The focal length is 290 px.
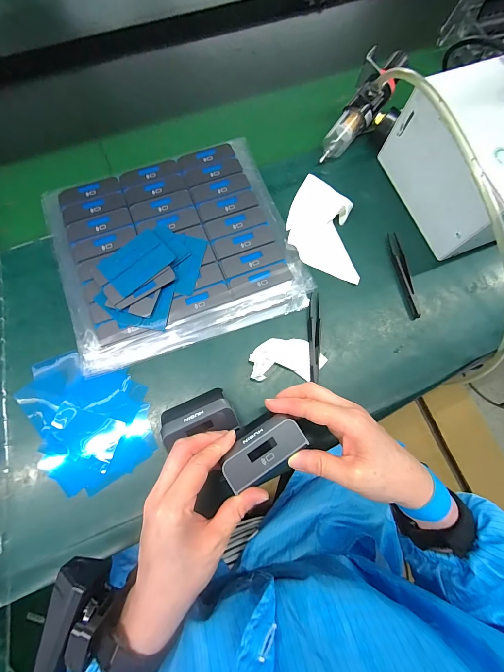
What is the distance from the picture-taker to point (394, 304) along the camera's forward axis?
1.152ft

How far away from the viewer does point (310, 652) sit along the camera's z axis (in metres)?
0.177

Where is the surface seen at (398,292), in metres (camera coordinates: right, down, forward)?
(0.177, -0.053, 0.353)

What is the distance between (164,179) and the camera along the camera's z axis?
36.3 centimetres

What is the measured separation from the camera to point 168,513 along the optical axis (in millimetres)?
206

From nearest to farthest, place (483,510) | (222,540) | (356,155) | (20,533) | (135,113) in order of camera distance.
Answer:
(222,540) → (483,510) → (20,533) → (356,155) → (135,113)

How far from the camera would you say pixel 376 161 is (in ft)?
1.329

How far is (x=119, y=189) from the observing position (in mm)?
359

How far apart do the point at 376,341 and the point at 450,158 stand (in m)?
0.209

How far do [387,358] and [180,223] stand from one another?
0.289 metres

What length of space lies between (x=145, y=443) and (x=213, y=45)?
0.601 meters

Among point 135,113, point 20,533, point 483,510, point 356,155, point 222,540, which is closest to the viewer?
point 222,540

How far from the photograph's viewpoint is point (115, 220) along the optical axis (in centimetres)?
34.5

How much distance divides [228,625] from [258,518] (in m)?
0.239

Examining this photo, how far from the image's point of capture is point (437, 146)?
0.320 metres

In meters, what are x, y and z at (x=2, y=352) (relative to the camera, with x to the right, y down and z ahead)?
(-0.274, 0.018, 0.321)

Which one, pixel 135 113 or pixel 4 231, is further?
pixel 135 113

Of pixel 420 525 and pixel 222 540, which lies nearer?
pixel 222 540

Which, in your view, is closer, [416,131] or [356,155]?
[416,131]

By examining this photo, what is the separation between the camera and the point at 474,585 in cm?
22.7

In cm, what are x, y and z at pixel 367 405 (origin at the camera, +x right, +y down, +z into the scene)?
(12.8, 7.7, 32.4)

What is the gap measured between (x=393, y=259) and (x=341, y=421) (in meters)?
0.229

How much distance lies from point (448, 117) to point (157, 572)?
1.463ft
